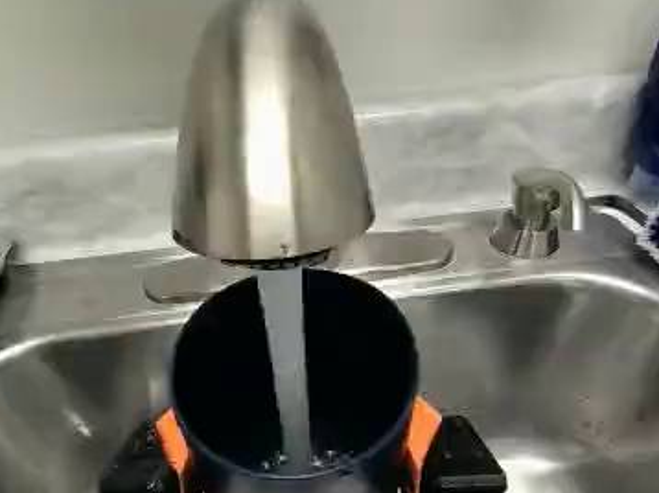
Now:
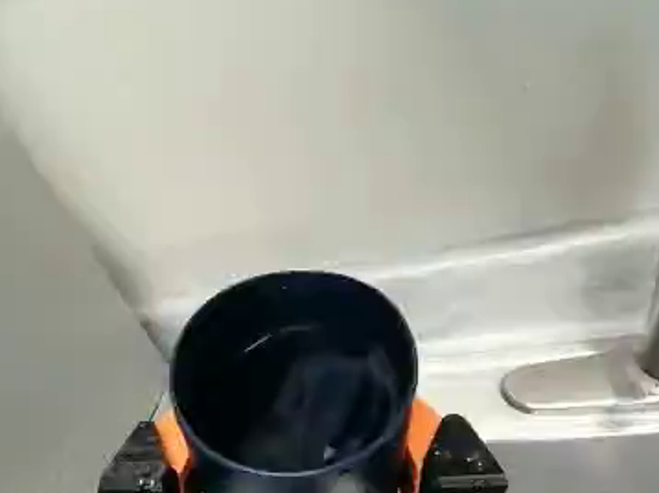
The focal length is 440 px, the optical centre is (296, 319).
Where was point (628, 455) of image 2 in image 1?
hidden
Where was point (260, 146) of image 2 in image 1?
out of view
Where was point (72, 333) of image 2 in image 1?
out of view
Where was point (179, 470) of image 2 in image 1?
on the gripper
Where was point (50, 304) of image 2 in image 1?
out of view
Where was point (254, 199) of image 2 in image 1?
out of view
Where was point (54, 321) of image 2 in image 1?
out of view
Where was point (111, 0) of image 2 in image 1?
out of view
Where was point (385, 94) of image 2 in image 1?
out of view
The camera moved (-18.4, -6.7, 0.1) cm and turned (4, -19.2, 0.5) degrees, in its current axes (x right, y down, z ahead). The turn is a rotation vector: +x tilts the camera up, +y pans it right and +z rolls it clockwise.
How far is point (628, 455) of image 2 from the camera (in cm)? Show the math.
Match in image 1: hidden, so can't triangulate
Estimated depth: about 35.1 cm
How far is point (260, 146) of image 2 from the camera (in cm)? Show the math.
Match in image 1: out of view, so can't triangulate
Estimated depth: about 40.5 cm
